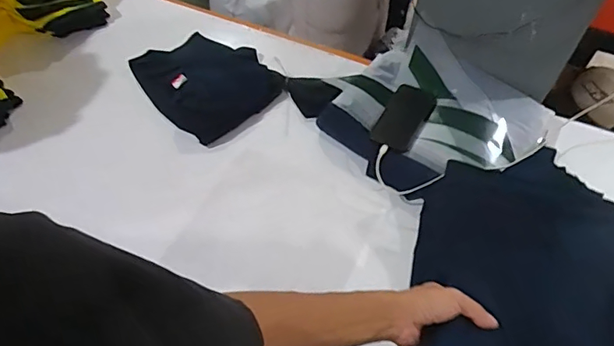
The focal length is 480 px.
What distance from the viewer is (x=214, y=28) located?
119.6 centimetres

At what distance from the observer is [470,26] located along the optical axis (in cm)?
99.9

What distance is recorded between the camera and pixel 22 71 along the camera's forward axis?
1.065 m

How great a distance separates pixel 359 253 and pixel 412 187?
162 mm

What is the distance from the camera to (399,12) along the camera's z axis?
2.357m

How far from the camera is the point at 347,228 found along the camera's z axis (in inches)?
35.16

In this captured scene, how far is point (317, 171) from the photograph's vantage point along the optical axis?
3.140ft

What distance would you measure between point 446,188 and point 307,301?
1.469 feet

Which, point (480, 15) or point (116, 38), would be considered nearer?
point (480, 15)

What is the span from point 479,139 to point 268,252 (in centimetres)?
46.8

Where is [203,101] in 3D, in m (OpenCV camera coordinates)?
(-0.222, -0.153, 1.041)

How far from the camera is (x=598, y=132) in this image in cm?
104.3

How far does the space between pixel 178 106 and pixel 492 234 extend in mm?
672

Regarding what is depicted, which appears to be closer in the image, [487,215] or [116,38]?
[487,215]

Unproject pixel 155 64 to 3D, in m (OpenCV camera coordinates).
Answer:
(-0.348, -0.249, 1.111)

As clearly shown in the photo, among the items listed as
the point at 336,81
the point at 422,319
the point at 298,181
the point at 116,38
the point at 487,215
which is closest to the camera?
the point at 422,319

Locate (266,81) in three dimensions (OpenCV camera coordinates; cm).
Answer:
(-9.0, -20.5, 108.3)

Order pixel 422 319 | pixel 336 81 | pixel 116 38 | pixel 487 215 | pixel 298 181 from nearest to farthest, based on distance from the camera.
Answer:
pixel 422 319 < pixel 487 215 < pixel 298 181 < pixel 336 81 < pixel 116 38

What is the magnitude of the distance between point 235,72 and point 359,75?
11.09 inches

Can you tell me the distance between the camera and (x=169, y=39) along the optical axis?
3.766 feet

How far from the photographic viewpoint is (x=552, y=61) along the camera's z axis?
3.285 ft

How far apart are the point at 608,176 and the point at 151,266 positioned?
105.0 centimetres

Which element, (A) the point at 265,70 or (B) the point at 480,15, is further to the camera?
(A) the point at 265,70
